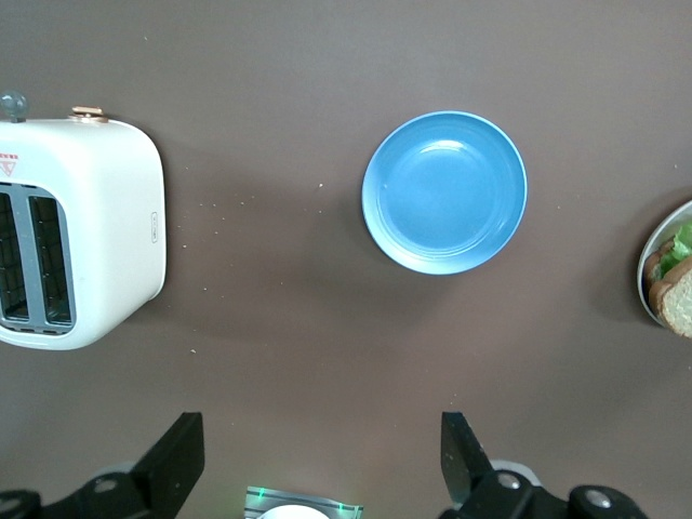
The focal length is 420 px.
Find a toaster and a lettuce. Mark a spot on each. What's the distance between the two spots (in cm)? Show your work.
Toaster: at (82, 216), depth ≈ 38.0 cm
Lettuce: at (674, 256), depth ≈ 51.4 cm
Gap across the image ≈ 64.7 cm
Depth gap = 51.4 − 38.0 = 13.4 cm
Total distance = √(gap across the image² + depth gap²) = √(64.7² + 13.4²) = 66.1 cm
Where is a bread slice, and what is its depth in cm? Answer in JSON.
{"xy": [671, 292], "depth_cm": 51.2}
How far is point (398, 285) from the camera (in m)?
0.57
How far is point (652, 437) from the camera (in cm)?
64.3
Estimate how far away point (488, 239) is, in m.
0.53
